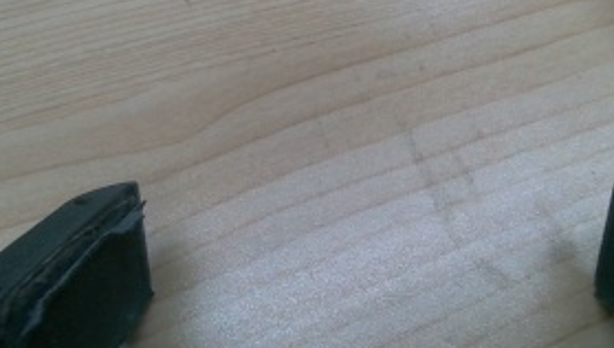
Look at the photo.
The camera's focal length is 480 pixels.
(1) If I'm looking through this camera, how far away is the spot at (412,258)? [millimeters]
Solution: approx. 102 mm
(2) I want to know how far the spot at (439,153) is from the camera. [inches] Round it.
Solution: approx. 4 in
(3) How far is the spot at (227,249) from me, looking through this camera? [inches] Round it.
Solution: approx. 4 in
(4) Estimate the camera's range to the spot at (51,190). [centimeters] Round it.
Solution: approx. 11 cm
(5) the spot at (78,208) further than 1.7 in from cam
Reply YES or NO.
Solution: YES
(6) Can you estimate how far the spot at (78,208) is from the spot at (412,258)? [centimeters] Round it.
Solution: approx. 7 cm
